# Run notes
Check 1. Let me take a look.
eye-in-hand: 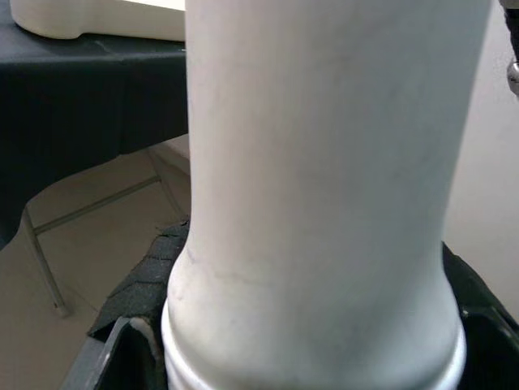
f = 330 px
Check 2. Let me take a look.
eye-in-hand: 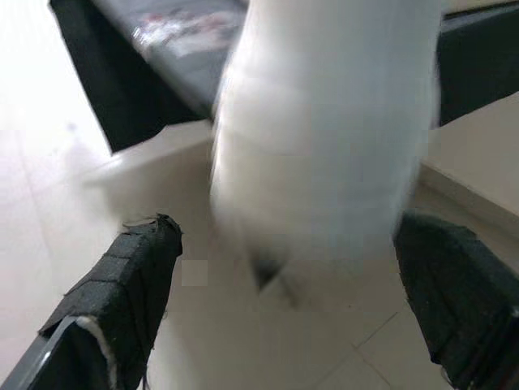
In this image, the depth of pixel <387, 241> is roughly 3.7 inches.
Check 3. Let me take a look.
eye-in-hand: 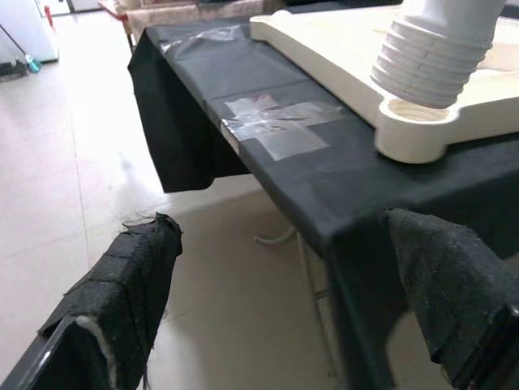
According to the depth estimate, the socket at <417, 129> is 9.1 inches from the camera.
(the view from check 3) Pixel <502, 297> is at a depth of 2.4 inches.
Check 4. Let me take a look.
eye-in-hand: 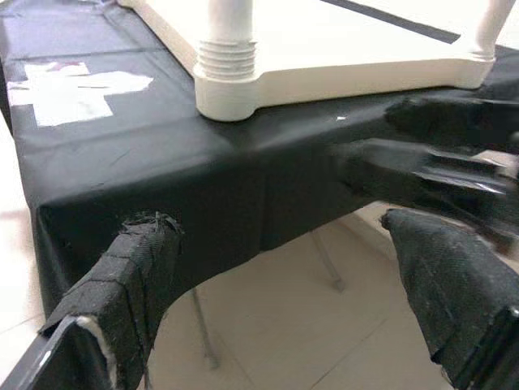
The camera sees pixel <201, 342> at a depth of 32.4 inches.
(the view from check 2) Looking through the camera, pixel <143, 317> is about 2.9 inches away.
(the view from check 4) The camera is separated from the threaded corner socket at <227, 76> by 10.4 inches.
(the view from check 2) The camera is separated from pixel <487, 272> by 2.6 inches.
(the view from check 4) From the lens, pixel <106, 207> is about 8.2 inches away.
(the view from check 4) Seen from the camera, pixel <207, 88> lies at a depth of 10.6 inches.
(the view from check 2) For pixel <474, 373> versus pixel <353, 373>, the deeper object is pixel <353, 373>.
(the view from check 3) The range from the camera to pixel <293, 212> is 9.0 inches.
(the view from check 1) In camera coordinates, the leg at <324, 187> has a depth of 2.2 inches.
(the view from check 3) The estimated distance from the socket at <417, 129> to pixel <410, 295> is 6.9 inches.
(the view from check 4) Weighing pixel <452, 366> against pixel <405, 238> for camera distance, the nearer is pixel <452, 366>.
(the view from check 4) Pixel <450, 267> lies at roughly 2.9 inches from the camera.
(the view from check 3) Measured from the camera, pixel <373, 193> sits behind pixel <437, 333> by 6.0 inches.
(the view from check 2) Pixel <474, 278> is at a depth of 2.7 inches.
